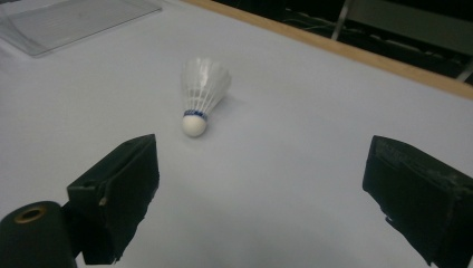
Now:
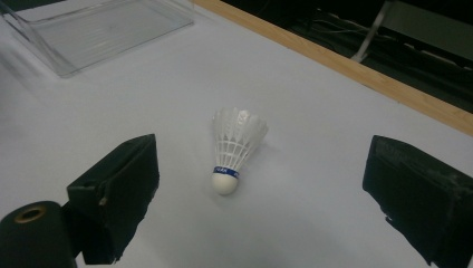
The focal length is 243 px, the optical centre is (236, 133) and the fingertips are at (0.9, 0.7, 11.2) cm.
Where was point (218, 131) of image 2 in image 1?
[184, 80]
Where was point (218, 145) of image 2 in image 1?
[185, 94]
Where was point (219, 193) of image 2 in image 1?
[190, 135]
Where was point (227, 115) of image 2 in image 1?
[191, 65]
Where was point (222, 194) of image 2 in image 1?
[193, 136]
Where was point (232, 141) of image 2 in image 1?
[198, 87]
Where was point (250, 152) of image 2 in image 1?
[216, 97]
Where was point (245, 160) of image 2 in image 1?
[213, 105]
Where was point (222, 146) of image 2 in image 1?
[189, 93]
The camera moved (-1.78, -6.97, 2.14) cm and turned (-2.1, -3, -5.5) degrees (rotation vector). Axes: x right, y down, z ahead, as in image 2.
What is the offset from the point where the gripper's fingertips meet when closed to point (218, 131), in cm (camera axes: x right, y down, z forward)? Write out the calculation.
Same point in image 1: (184, 80)
Lens distortion: small
Without the rotation = (184, 80) rotated by (2.1, 3, 5.5) degrees = (202, 67)
Disparity in y = 67 − 131 = -64 px
Pixels from centre = 67 − 133 = -66 px
Depth = (focal length × move down − pixels from centre × move ahead) ÷ disparity = (243 × (-6.97) − (-66) × 2.14) ÷ (-64) = (-1693.71 − (-141.24)) ÷ (-64) = -1552.47 ÷ (-64) = 24.3 cm
Right of the camera = (x − centre x) × depth ÷ focal length = (218 − 236) × 24.3 ÷ 243 = -1.8 cm
Down from the camera = (y − centre y) × depth ÷ focal length = (131 − 133) × 24.3 ÷ 243 = -0.2 cm
Offset = (right, down, depth) − fingertips = (-1.8, -0.2, 24.3) − (0.9, 0.7, 11.2) = (-2.7, -0.9, 13.1) cm
Between the fingers? no
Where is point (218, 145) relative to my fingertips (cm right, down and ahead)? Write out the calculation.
Same point in image 1: (185, 94)
Lens distortion: small
Without the rotation = (185, 94) rotated by (2.1, 3, 5.5) degrees = (202, 81)
Disparity in y = 81 − 145 = -64 px
Pixels from centre = 81 − 133 = -52 px
Depth = (focal length × move down − pixels from centre × move ahead) ÷ disparity = (243 × (-6.97) − (-52) × 2.14) ÷ (-64) = (-1693.71 − (-111.28)) ÷ (-64) = -1582.43 ÷ (-64) = 24.7 cm
Right of the camera = (x − centre x) × depth ÷ focal length = (218 − 236) × 24.7 ÷ 243 = -1.8 cm
Down from the camera = (y − centre y) × depth ÷ focal length = (145 − 133) × 24.7 ÷ 243 = 1.2 cm
Offset = (right, down, depth) − fingertips = (-1.8, 1.2, 24.7) − (0.9, 0.7, 11.2) = (-2.7, 0.5, 13.5) cm
Between the fingers? no
